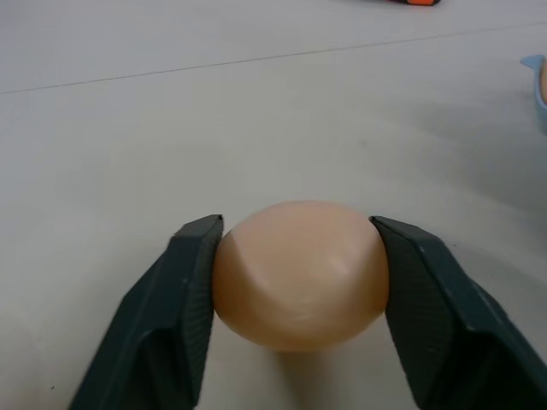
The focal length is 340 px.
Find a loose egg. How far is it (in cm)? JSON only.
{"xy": [299, 273], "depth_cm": 7.7}
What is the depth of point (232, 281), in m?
0.080
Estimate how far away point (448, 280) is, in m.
0.064
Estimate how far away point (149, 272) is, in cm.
7.1
